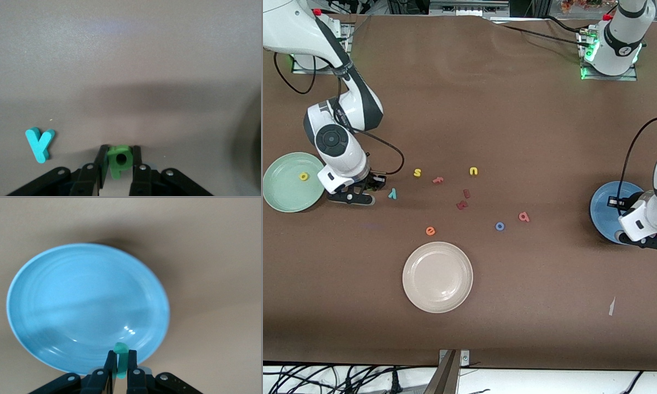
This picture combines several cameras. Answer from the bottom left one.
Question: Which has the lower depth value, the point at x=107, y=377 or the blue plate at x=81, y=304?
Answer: The point at x=107, y=377.

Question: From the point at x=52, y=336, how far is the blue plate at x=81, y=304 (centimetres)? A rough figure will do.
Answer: 7 centimetres.

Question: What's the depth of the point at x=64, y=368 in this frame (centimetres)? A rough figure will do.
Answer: 24 centimetres.

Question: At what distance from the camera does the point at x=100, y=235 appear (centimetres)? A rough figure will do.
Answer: 19 centimetres.

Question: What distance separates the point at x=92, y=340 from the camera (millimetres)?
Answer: 245 millimetres.

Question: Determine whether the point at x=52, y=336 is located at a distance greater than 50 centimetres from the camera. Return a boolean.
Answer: False

